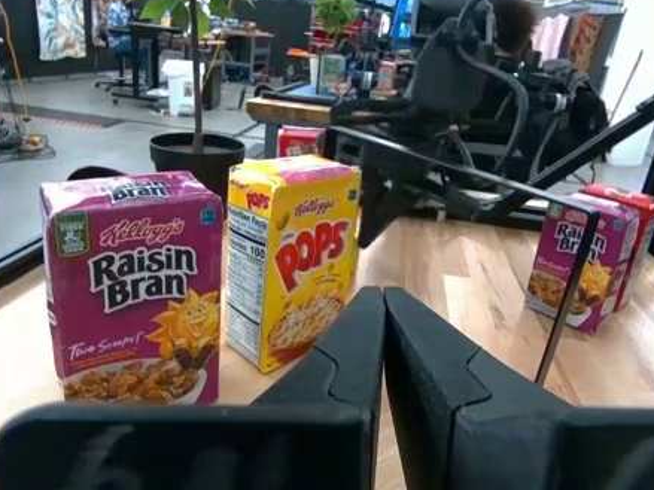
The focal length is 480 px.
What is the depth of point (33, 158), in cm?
371.4
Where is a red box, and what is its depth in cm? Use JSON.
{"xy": [635, 200], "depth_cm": 50.2}
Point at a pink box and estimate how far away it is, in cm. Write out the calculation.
Position in the image: (133, 227)
Opposite edges: (46, 288), (219, 288)
Size in the image = 219 - 46 = 173 px
True size ≈ 7.7 cm
Distance from the camera = focal length × true size / size in the image = 480 × 7.7 / 173 = 21.4 cm
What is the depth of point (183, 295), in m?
0.241
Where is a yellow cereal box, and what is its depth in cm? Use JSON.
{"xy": [291, 194], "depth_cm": 27.5}
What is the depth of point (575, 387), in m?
0.404
